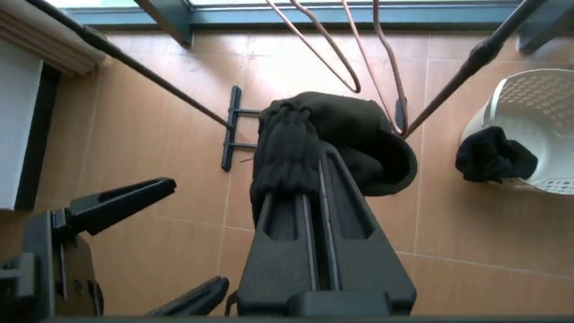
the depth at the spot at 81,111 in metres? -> Roughly 1.57 m.
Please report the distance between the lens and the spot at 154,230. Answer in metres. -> That's 1.40 m.
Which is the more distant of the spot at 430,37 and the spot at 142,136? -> My answer is the spot at 142,136.
